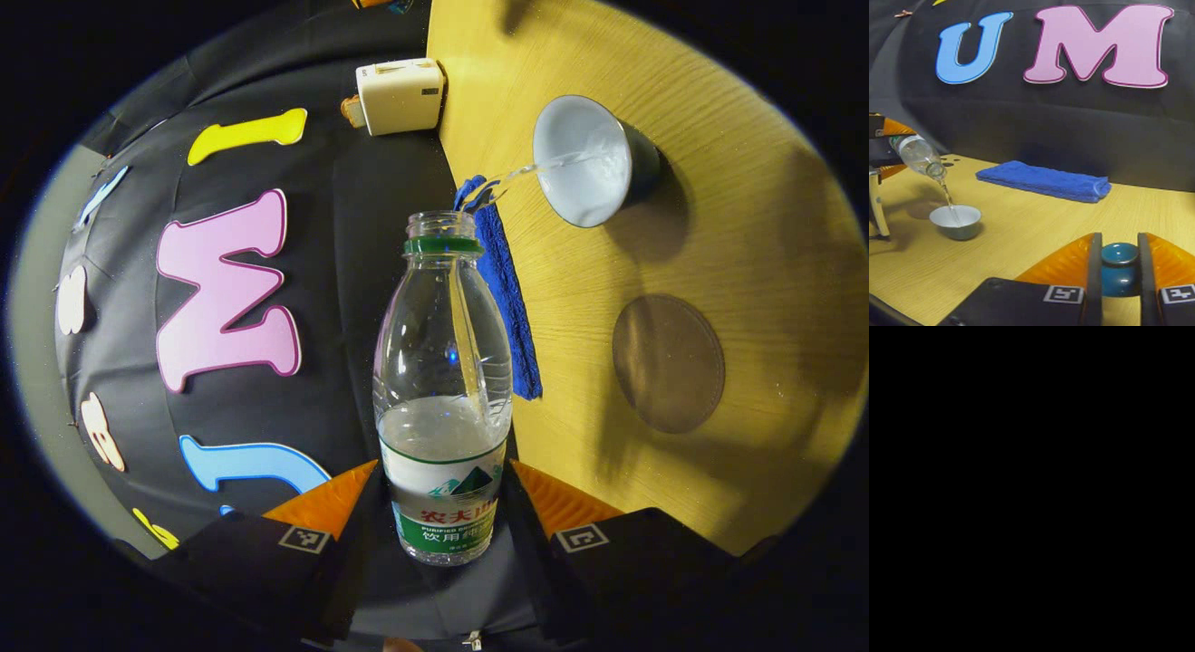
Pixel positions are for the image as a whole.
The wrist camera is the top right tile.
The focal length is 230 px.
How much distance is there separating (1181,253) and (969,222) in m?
0.330

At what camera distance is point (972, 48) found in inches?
28.20

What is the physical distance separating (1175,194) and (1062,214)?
313 mm

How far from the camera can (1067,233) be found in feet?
1.212

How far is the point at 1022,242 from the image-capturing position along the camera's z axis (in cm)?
34.4

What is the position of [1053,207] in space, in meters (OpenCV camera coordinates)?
(0.043, 0.109, 0.486)

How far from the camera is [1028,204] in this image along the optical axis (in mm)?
504

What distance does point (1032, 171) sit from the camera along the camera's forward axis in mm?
686

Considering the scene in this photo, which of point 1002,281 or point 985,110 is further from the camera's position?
point 985,110

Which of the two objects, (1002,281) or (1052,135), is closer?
(1002,281)

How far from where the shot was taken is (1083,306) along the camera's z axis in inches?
2.57

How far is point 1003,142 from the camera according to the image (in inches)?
30.10

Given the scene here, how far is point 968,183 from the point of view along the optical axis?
0.639m

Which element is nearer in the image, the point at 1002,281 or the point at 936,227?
the point at 1002,281

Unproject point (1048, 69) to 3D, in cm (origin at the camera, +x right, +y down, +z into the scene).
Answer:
(3.0, -29.4, 59.2)

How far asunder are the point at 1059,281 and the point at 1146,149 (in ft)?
1.731

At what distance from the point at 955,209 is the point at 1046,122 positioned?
39.4cm

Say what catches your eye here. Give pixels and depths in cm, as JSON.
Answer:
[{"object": "blue towel", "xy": [1046, 180], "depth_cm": 61.1}, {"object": "dark blue teacup lid", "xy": [1119, 268], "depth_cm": 10.6}]
